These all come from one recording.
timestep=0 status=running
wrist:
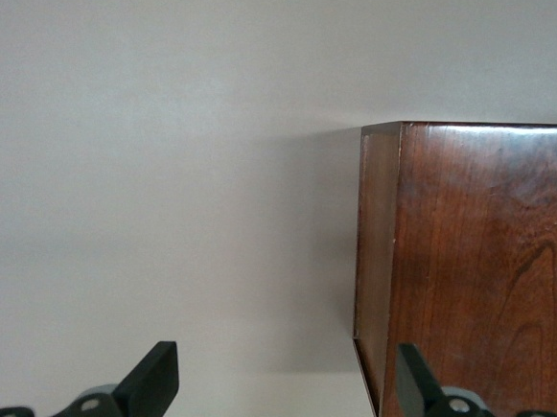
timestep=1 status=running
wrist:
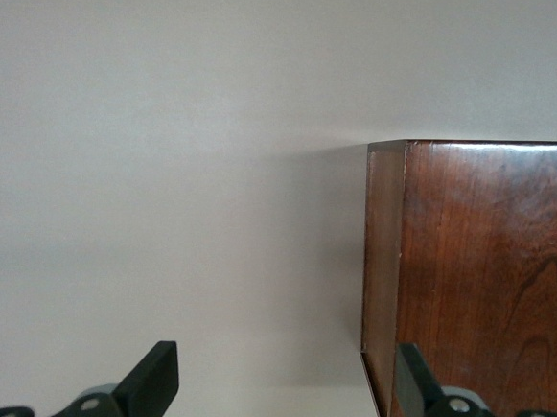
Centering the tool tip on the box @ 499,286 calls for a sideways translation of 20.5 cm to the right.
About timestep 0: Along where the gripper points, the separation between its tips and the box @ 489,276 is 21.1 cm.
